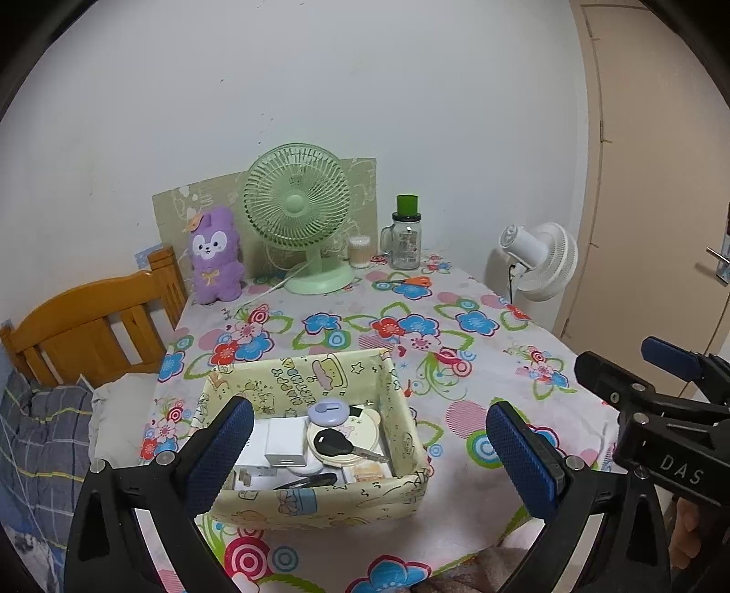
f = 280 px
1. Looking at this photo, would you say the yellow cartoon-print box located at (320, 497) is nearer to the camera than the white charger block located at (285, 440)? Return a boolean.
True
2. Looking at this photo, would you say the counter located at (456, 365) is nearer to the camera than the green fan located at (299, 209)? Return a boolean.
True
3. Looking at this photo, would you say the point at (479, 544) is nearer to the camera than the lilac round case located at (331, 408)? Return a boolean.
True
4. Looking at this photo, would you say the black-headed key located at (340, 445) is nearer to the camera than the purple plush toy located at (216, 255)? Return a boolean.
True
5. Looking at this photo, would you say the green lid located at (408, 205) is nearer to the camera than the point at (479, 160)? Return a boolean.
True
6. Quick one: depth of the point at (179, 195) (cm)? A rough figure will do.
Around 52 cm.
